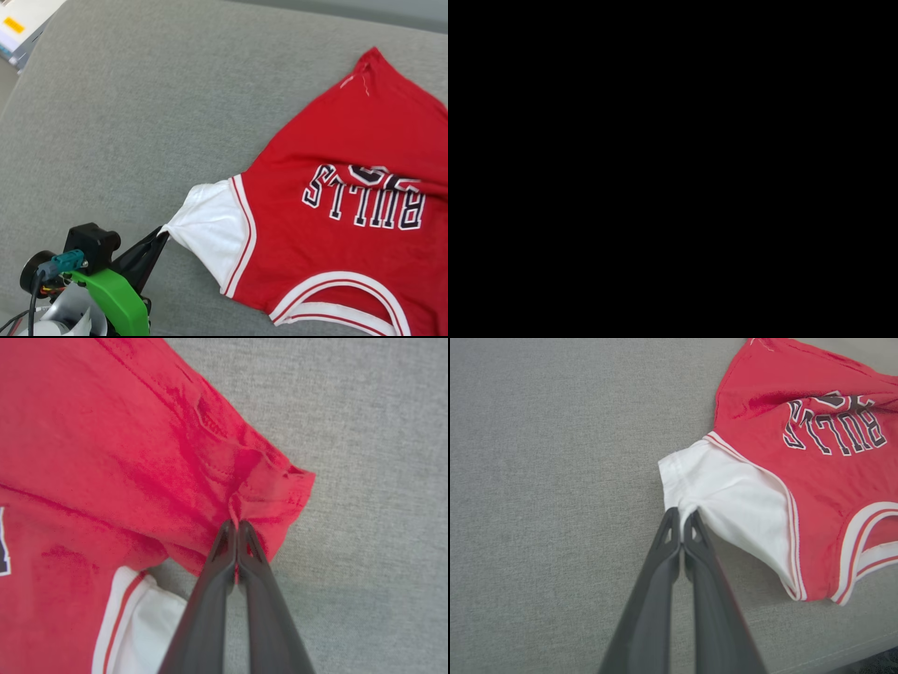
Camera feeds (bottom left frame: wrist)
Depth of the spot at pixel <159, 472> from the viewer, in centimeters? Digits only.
10.8
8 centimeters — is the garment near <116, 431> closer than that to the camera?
no
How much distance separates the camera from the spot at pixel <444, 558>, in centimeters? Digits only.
11.3
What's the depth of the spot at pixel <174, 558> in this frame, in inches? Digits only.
4.5
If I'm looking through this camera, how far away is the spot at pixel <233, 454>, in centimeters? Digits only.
10.3
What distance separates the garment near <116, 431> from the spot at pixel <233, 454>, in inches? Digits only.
2.2
